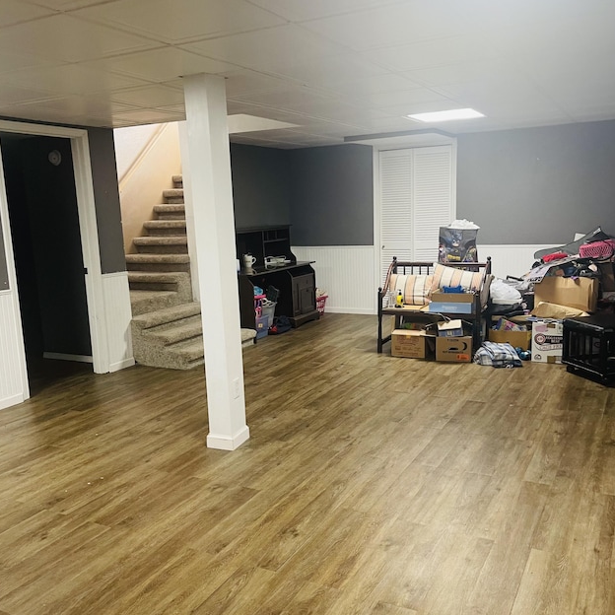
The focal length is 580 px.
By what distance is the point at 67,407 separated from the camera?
4749mm

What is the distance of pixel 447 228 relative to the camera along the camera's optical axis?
6.59 m

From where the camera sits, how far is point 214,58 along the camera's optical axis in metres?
3.06

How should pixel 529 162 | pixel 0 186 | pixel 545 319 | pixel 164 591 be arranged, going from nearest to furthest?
pixel 164 591
pixel 0 186
pixel 545 319
pixel 529 162

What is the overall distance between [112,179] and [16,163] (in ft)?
4.21

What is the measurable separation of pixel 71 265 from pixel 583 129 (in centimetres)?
592

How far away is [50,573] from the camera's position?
2553 millimetres

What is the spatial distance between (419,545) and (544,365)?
331cm

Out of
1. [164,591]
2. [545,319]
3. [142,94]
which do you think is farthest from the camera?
[545,319]

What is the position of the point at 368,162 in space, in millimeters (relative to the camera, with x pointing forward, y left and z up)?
(8030, -834, 1999)

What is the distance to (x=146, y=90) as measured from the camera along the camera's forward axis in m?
3.78

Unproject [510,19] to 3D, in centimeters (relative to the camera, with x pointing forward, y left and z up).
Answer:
(257, -89, 127)

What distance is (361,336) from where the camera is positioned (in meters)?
6.93

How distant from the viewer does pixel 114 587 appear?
7.99ft

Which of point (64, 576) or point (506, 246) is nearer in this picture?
point (64, 576)

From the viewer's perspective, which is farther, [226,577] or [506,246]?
[506,246]

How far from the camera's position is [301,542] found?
8.92 ft

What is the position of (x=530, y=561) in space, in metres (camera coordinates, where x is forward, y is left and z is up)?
(2.50, -0.96, -1.09)

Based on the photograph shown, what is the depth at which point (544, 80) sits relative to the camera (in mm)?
4005

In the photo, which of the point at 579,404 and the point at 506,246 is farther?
the point at 506,246

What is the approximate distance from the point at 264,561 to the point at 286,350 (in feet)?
12.6

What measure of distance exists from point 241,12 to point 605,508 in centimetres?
284

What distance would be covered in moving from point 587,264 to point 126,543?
5025 mm
